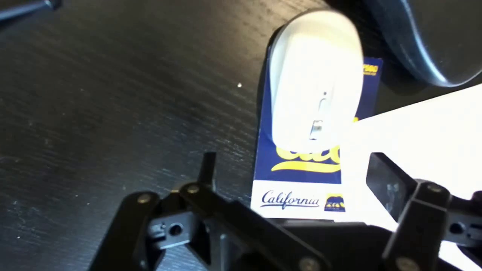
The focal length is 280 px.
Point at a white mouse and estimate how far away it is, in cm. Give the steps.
Position in the image: (317, 54)
Endpoints: (270, 81), (362, 81)
Apparent size = 362 - 270 = 92 px
Actual size: about 6.2 cm
Depth = focal length * actual size / apparent size = 280 * 6.2 / 92 = 18.9 cm
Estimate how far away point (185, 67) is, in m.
0.199
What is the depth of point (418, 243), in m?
0.078
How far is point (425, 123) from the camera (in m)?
0.236
